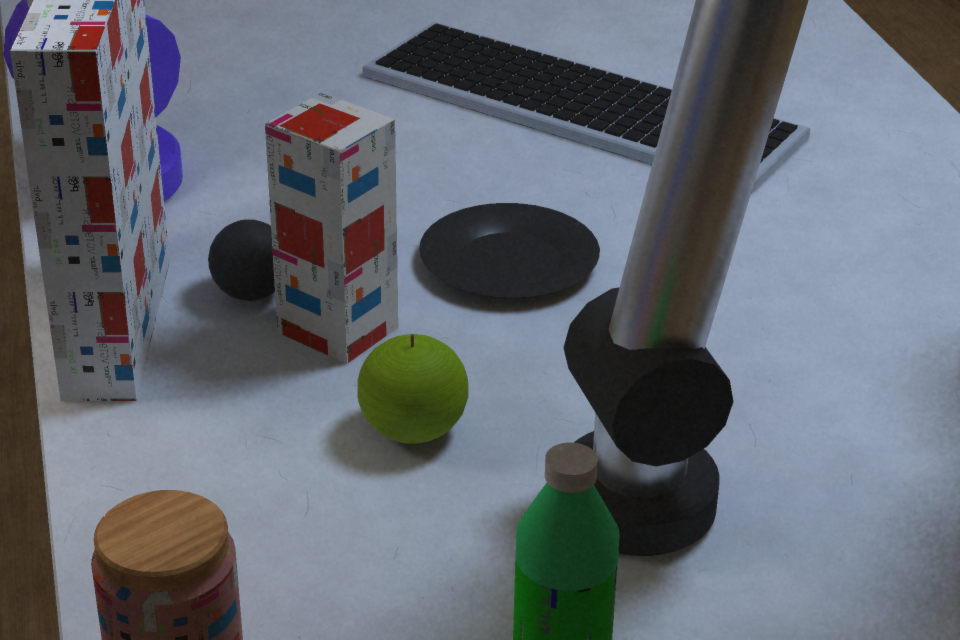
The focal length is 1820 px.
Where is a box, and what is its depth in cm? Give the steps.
Location: (333, 225)
Opposite edges: (328, 95), (338, 359)
Size in the image = sqrt((338 - 328)^2 + (359 - 95)^2) = 264 px
Physical size ≈ 20.6 cm
Depth = focal length * physical size / size in the image = 1820 * 20.6 / 264 = 142.0 cm
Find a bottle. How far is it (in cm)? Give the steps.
Location: (566, 554)
Opposite edges: (516, 540), (618, 543)
Size in the image = sqrt((618 - 516)^2 + (543 - 540)^2) = 102 px
Physical size ≈ 5.9 cm
Depth = focal length * physical size / size in the image = 1820 * 5.9 / 102 = 105.3 cm
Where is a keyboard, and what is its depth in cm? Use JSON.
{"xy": [548, 93], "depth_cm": 179.0}
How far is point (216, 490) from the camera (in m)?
1.299
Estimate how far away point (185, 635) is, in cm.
102.4
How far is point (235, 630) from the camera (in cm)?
105.8
